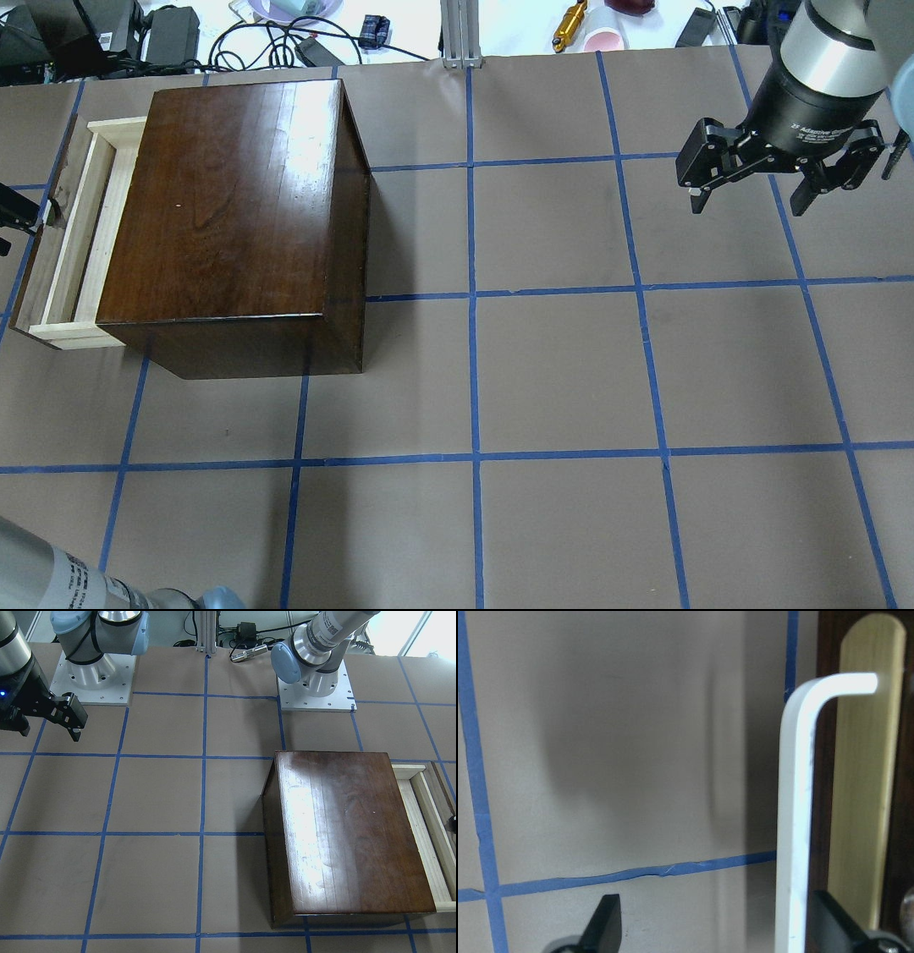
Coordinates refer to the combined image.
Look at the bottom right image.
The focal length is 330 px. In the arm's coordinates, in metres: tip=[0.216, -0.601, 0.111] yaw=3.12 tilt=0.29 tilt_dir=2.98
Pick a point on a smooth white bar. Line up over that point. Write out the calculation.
Smooth white bar: at (796, 810)
Spot straight below the gripper: (663, 832)
Error right in the image ≈ 0.018 m
Error up in the image ≈ 0.053 m
Image right, in the arm's axes = (cos(yaw), sin(yaw)) = (cos(3.12), sin(3.12)) = (-1.000, 0.022)
Image up, in the arm's axes = (-sin(yaw), cos(yaw)) = (-0.022, -1.000)
Move = error right × image right + error up × image up = 0.018 × (-1.000, 0.022) + 0.053 × (-0.022, -1.000) = (-0.019, -0.053) m
Target = tip + move = (0.216, -0.601) + (-0.019, -0.053) = (0.197, -0.654) m
Length of the move = √((-0.019)² + (-0.053)²) = 0.056 m
Lined up before moving (within 0.02 m)? 0.056 ≥ 0.02, so no
